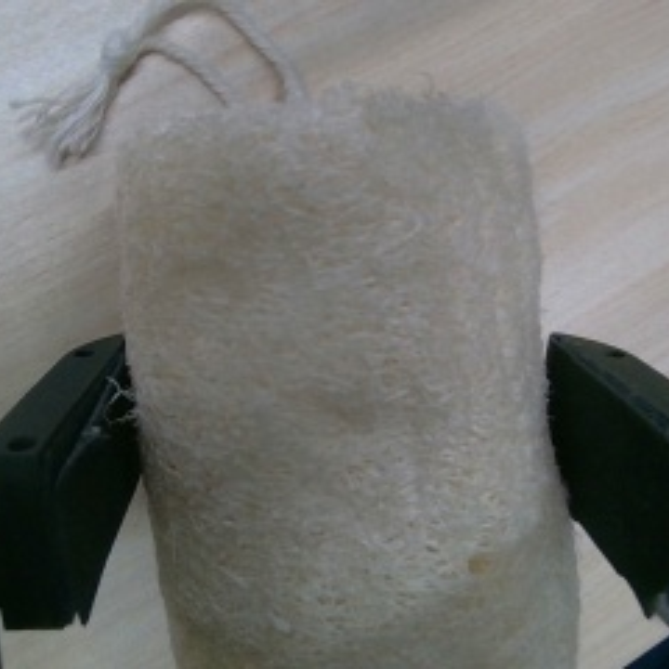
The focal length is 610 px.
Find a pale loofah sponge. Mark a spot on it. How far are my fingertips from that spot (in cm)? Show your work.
Where the fingertips would meet: pixel (336, 375), depth ≈ 11.4 cm
Pale loofah sponge: pixel (330, 238), depth ≈ 7.0 cm
Forward = object depth − fingertip depth = 7.0 − 11.4 = -4.4 cm
Right of the fingertips ≈ -0.4 cm
Down from the fingertips ≈ -1.9 cm
Straight-line distance = √(forward² + right² + down²) = √((-4.4)² + (-0.4)² + (-1.9)²) = 4.8 cm
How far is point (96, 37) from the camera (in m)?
0.103
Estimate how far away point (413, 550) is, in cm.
7.3
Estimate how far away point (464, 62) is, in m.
0.121
